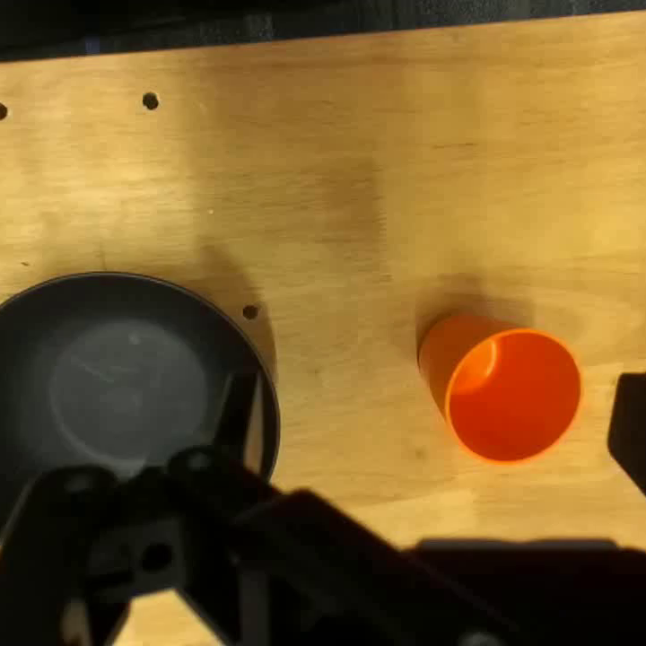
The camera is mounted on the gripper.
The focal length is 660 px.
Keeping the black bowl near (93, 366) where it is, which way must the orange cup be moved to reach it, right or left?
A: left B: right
A
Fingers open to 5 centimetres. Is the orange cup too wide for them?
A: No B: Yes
B
